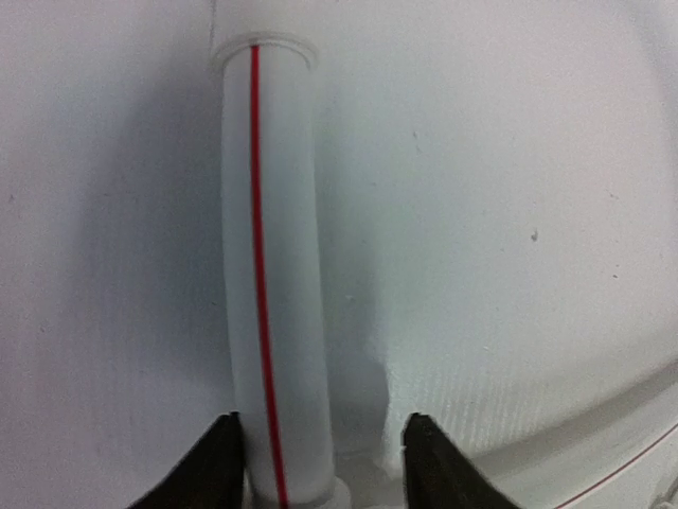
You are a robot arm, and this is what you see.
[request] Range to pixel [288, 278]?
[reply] That's 8.1 centimetres.
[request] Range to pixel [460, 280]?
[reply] That's 12.1 centimetres.
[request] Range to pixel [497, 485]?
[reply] That's 11.7 centimetres.
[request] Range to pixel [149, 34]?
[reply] That's 10.9 centimetres.
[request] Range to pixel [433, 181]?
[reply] That's 12.2 centimetres.
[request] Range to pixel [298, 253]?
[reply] That's 8.3 centimetres.
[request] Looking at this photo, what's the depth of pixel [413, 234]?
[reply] Estimated at 11.9 centimetres.
